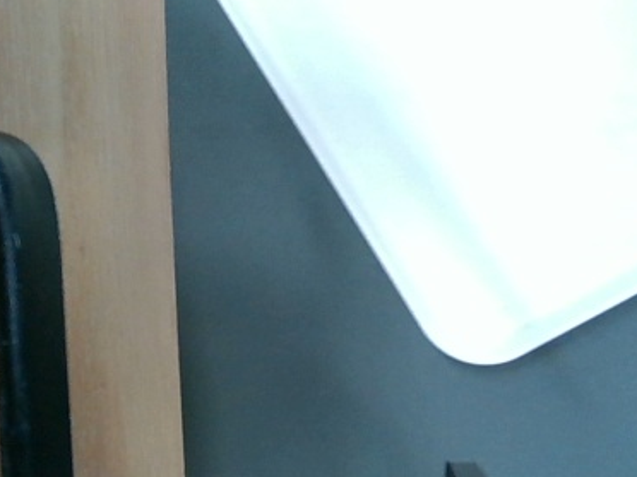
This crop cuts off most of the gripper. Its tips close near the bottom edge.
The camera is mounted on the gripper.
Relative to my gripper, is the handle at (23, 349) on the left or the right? left
